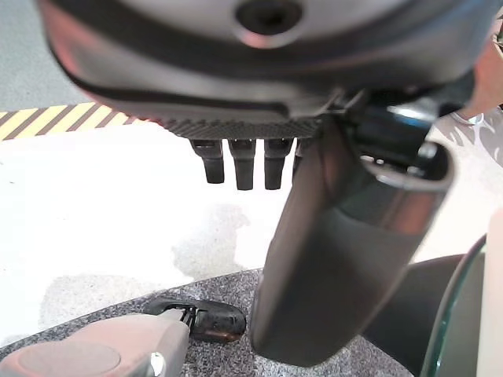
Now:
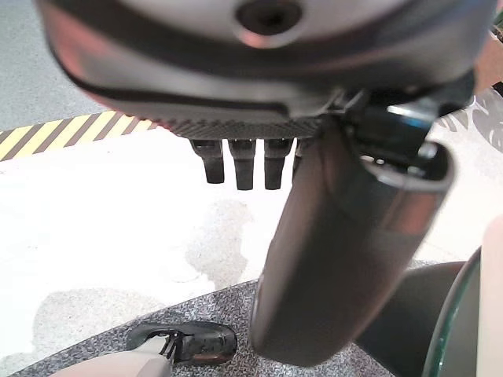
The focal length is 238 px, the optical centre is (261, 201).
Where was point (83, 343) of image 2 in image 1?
[102, 311]
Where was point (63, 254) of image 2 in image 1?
[89, 226]
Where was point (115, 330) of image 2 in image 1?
[133, 301]
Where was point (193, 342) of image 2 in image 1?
[207, 317]
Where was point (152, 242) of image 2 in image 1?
[173, 223]
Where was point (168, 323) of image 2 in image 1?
[183, 299]
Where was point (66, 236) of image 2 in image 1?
[93, 210]
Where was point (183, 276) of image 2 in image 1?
[199, 257]
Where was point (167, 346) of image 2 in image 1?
[184, 317]
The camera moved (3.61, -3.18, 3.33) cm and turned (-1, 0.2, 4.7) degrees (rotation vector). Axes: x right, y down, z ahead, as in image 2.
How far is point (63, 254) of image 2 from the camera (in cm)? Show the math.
Same point in image 1: (89, 226)
Lens distortion: small
Corrected for the turn = (89, 226) rotated by (1, -0.2, -4.7) degrees = (91, 236)
Shift in x = 91 - 63 = 28 px
Pixels from centre = 91 - 261 = -170 px
Depth = (focal length × move right - pixels from centre × move ahead) / shift = (238 × 3.61 - (-170) × 3.33) / 28 = (859.18 - (-566.1)) / 28 = 1425.28 / 28 = 50.9 cm
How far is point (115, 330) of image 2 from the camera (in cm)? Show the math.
Same point in image 1: (133, 301)
Lens distortion: small
Corrected for the turn = (133, 301) rotated by (1, -0.2, -4.7) degrees = (141, 306)
Shift in x = 141 - 115 = 26 px
Pixels from centre = 141 - 261 = -120 px
Depth = (focal length × move right - pixels from centre × move ahead) / shift = (238 × 3.61 - (-120) × 3.33) / 26 = (859.18 - (-399.6)) / 26 = 1258.78 / 26 = 48.4 cm
